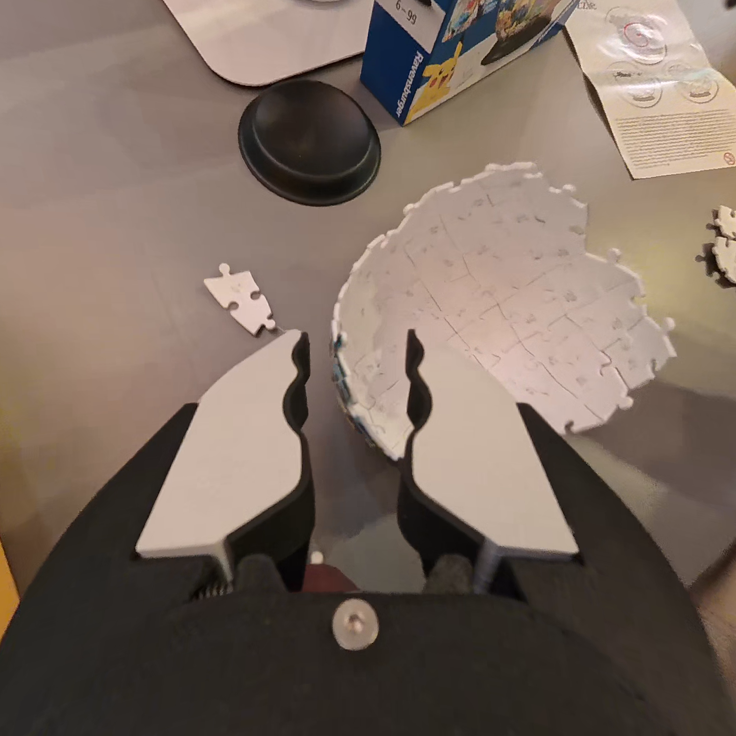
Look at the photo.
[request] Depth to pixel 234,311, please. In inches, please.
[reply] ~8.0 in.
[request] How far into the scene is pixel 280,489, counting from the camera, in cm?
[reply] ~7.1 cm.
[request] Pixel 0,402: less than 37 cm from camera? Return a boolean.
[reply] True
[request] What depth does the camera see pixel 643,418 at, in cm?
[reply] ~25.0 cm.
